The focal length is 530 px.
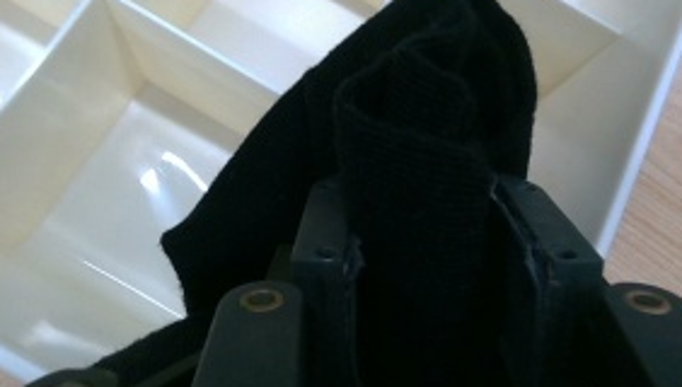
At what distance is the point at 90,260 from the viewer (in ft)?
0.500

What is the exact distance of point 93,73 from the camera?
0.136 meters

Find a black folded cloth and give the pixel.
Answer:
(409,221)

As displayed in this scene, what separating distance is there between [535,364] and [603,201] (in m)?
0.038

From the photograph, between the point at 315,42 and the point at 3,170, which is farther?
the point at 315,42

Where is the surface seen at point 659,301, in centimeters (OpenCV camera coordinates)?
(4.2, 1.4, 6.6)

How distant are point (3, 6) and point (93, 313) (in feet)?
0.320

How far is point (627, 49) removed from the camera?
0.125m

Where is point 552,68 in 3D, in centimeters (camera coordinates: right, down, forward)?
(6.5, -3.8, 15.7)

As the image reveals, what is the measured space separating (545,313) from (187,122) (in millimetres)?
125

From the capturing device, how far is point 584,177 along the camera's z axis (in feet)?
0.357

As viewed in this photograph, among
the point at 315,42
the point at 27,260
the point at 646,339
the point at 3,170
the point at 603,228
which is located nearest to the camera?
the point at 646,339

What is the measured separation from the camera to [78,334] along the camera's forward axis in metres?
0.136

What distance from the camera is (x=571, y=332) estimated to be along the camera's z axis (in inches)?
2.78

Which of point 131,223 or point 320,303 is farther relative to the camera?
point 131,223

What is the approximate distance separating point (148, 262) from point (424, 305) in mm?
100

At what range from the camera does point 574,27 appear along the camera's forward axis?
139 millimetres

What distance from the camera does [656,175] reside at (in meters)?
0.182
